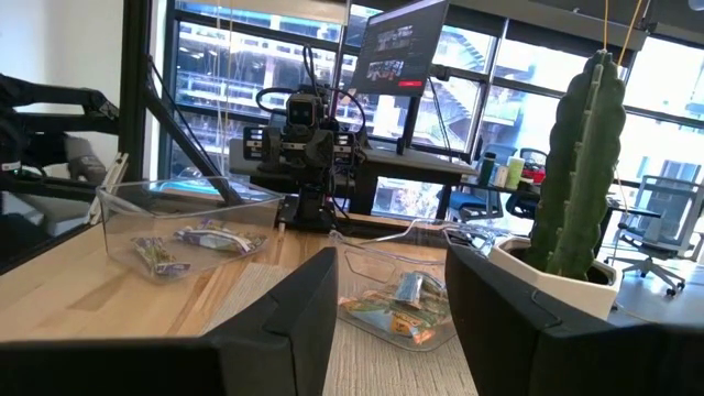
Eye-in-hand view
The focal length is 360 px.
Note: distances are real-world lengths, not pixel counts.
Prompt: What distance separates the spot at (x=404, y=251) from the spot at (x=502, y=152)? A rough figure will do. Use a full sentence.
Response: Measured in 3D, the distance from the spot at (x=404, y=251) to the spot at (x=502, y=152) is 329 centimeters.

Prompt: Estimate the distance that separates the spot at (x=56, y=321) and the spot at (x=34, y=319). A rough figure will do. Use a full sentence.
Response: Measured in 3D, the distance from the spot at (x=56, y=321) to the spot at (x=34, y=319) is 2 centimeters.

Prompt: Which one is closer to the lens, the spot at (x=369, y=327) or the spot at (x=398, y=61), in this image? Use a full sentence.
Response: Weighing the spot at (x=369, y=327) against the spot at (x=398, y=61) for camera distance, the nearer is the spot at (x=369, y=327).

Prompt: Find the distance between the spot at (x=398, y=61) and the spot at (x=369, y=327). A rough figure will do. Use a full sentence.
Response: A string stretched from the spot at (x=398, y=61) to the spot at (x=369, y=327) would measure 107 centimeters.

